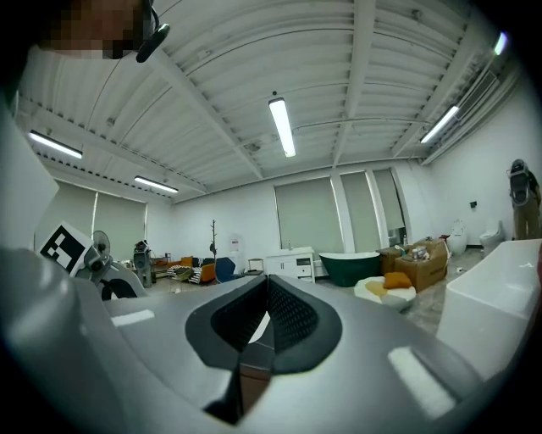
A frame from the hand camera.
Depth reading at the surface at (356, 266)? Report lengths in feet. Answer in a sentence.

Relative to the camera, the surface at (356, 266) sits at a depth of 6.7 ft.

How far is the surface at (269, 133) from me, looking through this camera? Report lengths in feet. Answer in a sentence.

The camera sees the surface at (269, 133) at a depth of 5.8 ft.

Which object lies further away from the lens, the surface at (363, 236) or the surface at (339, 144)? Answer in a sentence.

Of the pair the surface at (363, 236) and the surface at (339, 144), the one farther out is the surface at (363, 236).

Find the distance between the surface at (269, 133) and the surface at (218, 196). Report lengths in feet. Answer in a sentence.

Going straight from the surface at (269, 133) to the surface at (218, 196) covers 8.9 ft.

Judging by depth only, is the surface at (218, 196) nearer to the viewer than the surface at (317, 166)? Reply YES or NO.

NO

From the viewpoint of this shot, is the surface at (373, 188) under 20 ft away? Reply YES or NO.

YES

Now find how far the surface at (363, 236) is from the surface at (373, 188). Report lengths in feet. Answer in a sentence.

The segment joining the surface at (373, 188) and the surface at (363, 236) has a length of 4.1 ft.

